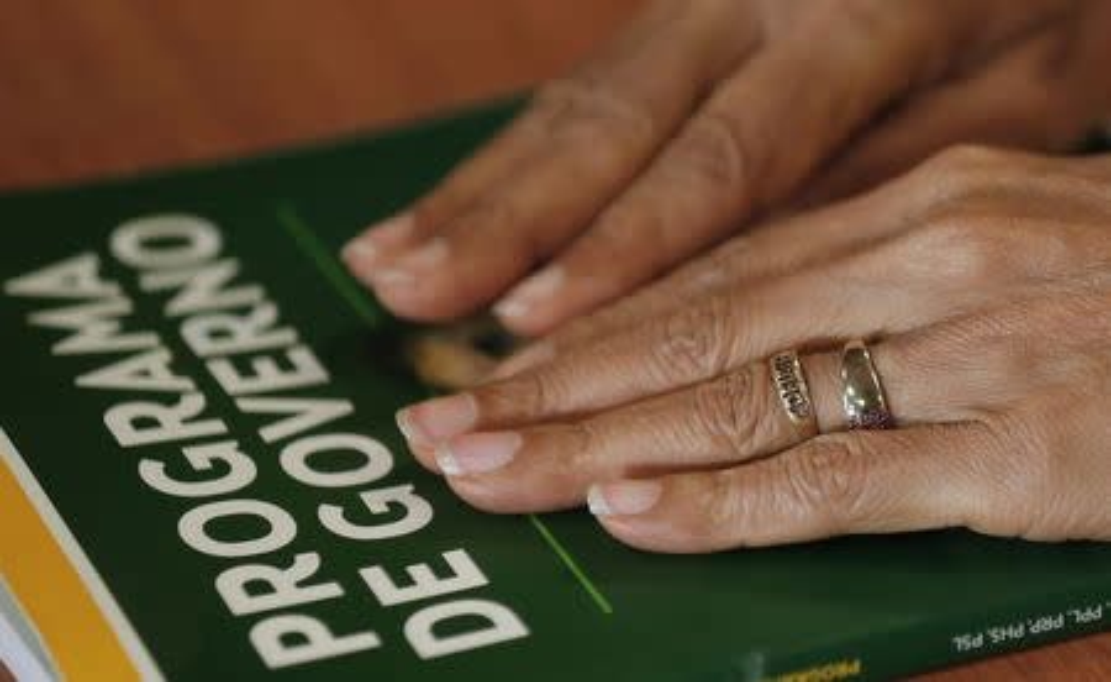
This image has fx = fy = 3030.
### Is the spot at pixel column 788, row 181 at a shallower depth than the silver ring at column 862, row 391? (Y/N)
N

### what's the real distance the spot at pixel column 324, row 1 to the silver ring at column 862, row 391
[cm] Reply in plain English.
The Euclidean distance from the spot at pixel column 324, row 1 to the silver ring at column 862, row 391 measures 27.3 cm.

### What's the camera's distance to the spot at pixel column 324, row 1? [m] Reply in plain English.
The depth of the spot at pixel column 324, row 1 is 0.830 m.

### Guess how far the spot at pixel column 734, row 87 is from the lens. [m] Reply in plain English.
In this image, the depth of the spot at pixel column 734, row 87 is roughly 0.722 m.

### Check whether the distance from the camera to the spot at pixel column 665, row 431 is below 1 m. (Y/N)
Y

